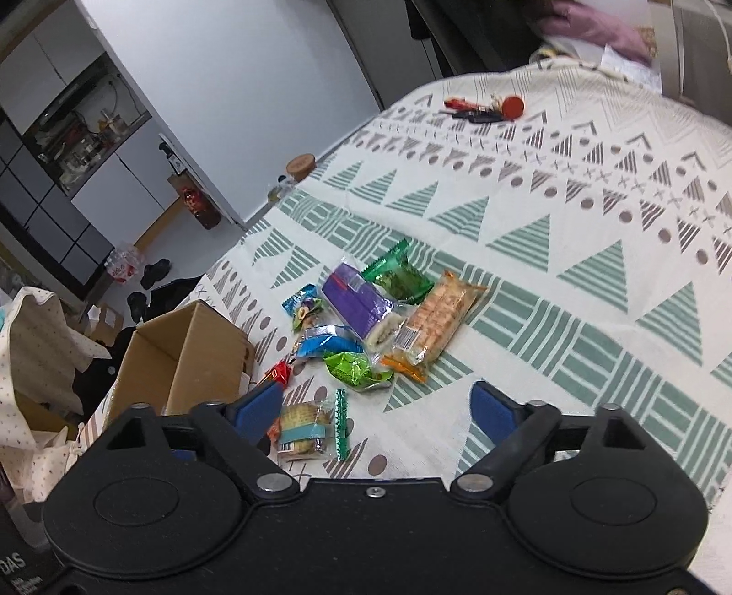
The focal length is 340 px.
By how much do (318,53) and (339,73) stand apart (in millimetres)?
151

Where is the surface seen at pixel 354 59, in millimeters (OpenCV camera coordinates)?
(-98, -1173, 1361)

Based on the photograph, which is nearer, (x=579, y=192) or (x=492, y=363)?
(x=492, y=363)

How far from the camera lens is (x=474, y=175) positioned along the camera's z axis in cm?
39.7

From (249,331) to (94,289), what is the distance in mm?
2980

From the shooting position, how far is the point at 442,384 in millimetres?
260

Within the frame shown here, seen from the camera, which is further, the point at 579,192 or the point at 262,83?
the point at 262,83

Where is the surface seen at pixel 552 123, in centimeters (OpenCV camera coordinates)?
(25.7, -25.7, 39.7)

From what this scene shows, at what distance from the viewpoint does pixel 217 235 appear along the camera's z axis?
5.418ft

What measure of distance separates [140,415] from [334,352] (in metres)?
0.24

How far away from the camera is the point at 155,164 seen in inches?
76.46

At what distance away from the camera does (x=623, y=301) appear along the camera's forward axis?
0.23 m

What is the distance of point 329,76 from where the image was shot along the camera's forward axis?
134.2 cm

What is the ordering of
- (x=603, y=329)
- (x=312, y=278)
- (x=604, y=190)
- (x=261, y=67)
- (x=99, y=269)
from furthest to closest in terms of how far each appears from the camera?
(x=99, y=269) > (x=261, y=67) > (x=312, y=278) > (x=604, y=190) > (x=603, y=329)

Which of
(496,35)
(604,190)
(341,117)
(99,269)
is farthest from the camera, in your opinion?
(99,269)

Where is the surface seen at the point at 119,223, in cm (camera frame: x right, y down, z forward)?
(-187.7, -57.1, 194.2)

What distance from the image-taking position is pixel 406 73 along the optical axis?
4.157 feet

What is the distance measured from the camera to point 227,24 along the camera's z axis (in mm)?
939

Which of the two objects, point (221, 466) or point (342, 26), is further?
point (342, 26)

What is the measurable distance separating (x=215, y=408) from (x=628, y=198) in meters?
0.39

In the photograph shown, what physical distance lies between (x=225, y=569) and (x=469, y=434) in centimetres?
21.9

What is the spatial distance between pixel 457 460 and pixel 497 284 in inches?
6.10

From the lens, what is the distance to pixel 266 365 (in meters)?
0.36
